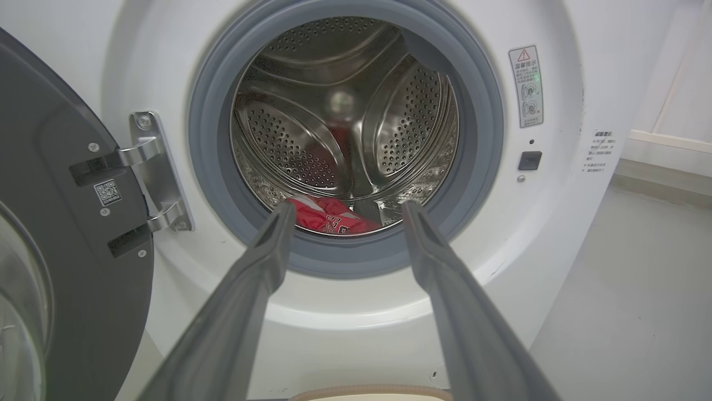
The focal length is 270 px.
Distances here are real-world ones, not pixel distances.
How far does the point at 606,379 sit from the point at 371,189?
0.655 metres

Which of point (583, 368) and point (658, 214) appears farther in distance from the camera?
point (658, 214)

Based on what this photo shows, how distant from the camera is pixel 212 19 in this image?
23.8 cm

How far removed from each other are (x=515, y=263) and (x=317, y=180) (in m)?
0.514

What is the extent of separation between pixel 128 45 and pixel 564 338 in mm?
921

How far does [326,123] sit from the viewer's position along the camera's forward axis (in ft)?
2.178

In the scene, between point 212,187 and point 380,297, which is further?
point 380,297

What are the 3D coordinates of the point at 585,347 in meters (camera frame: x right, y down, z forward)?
(0.525, 0.349, 0.597)

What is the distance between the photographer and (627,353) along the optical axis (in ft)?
1.884

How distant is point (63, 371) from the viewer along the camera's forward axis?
22.5 cm

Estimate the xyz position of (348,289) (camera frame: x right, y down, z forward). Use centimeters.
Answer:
(-0.8, 13.9, 39.9)

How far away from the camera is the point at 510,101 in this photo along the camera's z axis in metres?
0.283

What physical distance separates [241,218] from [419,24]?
11.19 inches

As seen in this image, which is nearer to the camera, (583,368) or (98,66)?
(98,66)

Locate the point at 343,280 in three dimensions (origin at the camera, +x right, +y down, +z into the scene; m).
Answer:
(-0.015, 0.125, 0.393)

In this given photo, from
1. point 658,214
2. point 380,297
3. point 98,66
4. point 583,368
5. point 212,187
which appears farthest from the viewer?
point 658,214

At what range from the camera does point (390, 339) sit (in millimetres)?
425

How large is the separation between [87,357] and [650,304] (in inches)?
44.72

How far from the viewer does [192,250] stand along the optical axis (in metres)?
0.353

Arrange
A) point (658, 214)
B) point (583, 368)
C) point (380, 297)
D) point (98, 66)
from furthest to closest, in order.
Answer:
point (658, 214) > point (583, 368) > point (380, 297) > point (98, 66)

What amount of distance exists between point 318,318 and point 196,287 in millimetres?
175

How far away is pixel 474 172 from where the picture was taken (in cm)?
32.1

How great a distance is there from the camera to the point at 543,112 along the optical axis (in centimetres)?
28.9
